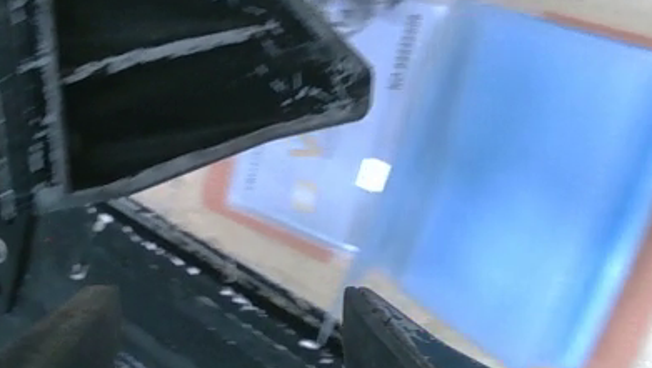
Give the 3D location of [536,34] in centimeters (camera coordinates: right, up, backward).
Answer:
(6.1, 4.4, -22.0)

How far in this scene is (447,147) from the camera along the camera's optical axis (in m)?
0.239

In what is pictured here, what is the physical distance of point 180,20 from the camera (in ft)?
0.440

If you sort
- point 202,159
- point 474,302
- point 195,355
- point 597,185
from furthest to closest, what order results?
1. point 195,355
2. point 474,302
3. point 597,185
4. point 202,159

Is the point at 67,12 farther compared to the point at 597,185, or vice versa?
the point at 597,185

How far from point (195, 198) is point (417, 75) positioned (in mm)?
108

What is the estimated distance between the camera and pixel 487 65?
22.8 cm

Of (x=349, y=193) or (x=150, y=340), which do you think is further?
(x=150, y=340)

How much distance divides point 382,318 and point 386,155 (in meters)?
0.133

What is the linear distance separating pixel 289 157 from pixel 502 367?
102 millimetres

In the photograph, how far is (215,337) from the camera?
0.301 metres

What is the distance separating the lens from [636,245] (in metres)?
0.225

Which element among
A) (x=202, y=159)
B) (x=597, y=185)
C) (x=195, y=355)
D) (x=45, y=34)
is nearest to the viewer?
(x=45, y=34)

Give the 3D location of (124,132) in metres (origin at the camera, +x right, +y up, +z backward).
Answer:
(-0.039, 0.010, -0.135)

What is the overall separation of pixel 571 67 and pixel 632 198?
0.042 meters

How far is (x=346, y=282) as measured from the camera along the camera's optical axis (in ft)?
0.887

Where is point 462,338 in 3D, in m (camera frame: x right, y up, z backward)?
(0.046, -0.053, -0.254)

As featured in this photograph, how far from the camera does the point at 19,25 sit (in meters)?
0.108

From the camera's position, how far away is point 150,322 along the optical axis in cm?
31.7

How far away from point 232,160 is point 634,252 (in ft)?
0.466

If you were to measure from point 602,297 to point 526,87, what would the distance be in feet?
0.223

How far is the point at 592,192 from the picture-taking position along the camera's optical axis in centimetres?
22.5

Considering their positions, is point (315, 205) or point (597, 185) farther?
point (315, 205)
